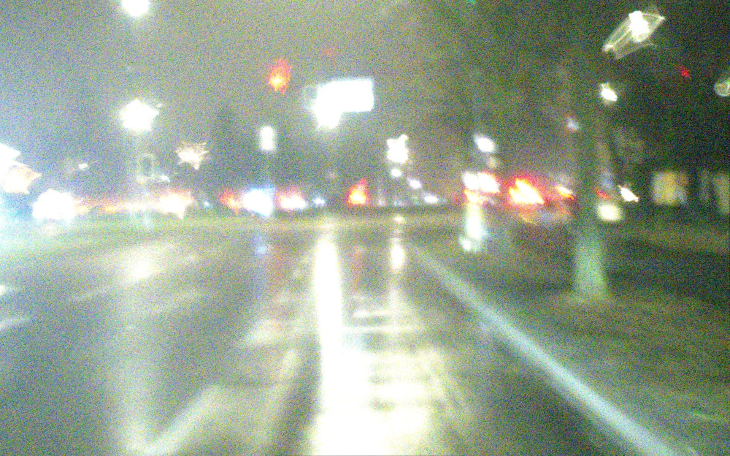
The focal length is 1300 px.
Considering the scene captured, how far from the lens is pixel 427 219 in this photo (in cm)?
5386

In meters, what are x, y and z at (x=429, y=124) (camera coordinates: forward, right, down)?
(53.74, 2.75, -4.06)

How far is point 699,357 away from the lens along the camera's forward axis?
1241cm

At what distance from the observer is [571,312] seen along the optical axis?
17.1 meters

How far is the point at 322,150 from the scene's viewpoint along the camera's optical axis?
53983 mm

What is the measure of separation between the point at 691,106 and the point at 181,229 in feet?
89.3

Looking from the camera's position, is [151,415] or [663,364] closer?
[151,415]

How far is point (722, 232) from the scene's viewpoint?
30.3 metres

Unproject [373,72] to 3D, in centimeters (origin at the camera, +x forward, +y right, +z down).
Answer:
(5375, 43, -621)

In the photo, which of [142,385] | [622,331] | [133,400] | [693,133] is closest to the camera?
[133,400]

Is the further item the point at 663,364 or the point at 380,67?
the point at 380,67

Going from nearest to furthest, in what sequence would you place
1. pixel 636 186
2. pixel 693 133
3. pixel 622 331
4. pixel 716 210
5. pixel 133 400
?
1. pixel 133 400
2. pixel 622 331
3. pixel 716 210
4. pixel 693 133
5. pixel 636 186

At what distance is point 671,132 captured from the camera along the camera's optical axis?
3226 cm

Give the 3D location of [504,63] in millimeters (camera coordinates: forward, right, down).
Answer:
(28028, 3056, -3421)

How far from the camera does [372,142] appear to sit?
54.0 meters

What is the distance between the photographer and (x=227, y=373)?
12223 mm

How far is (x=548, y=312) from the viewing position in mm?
17007

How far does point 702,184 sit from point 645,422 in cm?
2494

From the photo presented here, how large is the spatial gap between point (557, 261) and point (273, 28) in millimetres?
26462

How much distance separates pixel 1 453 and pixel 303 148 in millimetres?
45978

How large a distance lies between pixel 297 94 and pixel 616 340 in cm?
4069

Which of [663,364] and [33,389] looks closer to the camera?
[33,389]

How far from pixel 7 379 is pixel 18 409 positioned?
146 cm
